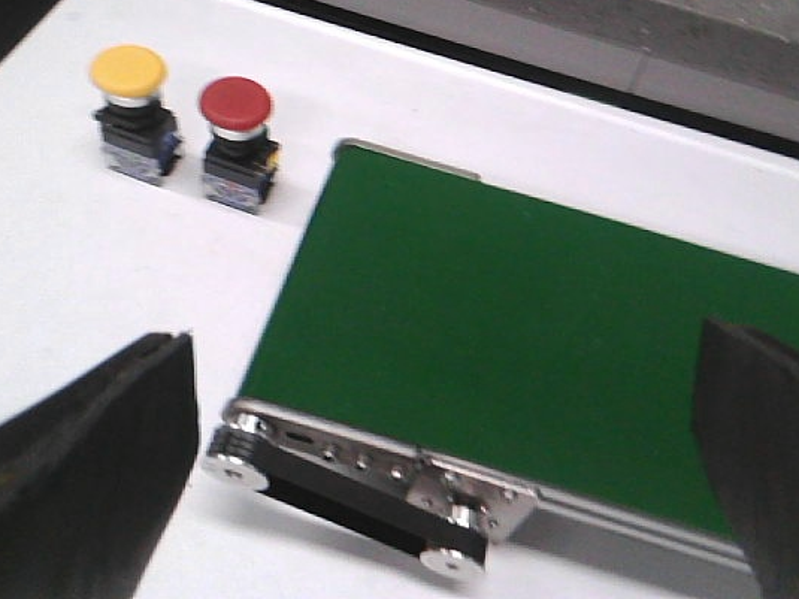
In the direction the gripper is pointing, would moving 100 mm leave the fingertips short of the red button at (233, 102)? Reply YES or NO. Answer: YES
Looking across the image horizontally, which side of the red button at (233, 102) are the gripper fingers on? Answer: right
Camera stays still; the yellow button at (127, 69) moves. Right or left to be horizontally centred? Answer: right
